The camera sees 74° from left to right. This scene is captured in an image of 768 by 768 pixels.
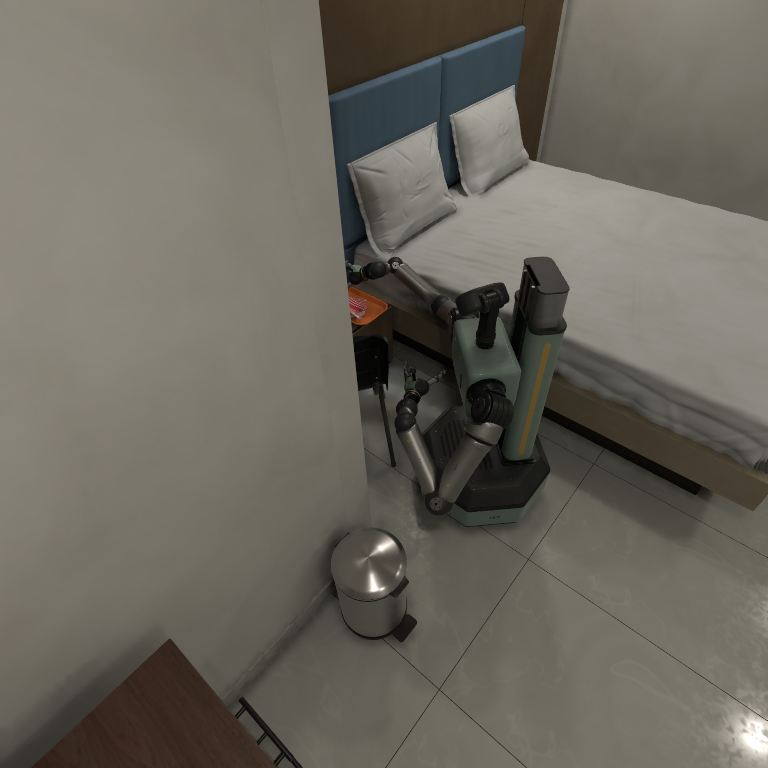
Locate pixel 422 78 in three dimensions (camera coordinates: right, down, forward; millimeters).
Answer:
(188, -1492, 2488)

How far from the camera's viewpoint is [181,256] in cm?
84.0

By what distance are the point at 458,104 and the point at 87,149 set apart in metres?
2.586

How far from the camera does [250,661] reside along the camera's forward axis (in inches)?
67.22

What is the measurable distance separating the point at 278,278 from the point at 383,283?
1643 millimetres

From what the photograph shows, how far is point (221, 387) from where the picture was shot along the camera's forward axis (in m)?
1.042

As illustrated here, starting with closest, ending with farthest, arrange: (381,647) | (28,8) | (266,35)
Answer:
(28,8) < (266,35) < (381,647)

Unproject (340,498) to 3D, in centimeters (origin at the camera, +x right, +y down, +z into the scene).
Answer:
(-14.4, 37.8, 168.2)

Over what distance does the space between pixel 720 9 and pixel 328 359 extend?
3.298m

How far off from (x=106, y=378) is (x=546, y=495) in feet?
6.211

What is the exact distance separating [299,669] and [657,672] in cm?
122.6

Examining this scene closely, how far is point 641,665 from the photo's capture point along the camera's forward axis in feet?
5.744

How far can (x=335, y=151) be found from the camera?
89.69 inches

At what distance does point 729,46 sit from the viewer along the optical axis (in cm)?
293.6

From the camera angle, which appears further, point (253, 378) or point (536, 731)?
point (536, 731)

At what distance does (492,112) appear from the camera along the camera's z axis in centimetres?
294.8

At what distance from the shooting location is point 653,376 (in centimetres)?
190.9

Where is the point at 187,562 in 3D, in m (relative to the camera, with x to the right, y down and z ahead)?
(-0.467, 0.424, 1.212)

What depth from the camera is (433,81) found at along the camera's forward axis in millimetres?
2559

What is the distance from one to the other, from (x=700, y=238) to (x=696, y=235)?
34 mm

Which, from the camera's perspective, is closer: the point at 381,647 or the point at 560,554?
the point at 381,647

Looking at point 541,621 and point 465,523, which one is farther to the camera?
point 465,523

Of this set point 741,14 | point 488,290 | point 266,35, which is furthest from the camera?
point 741,14
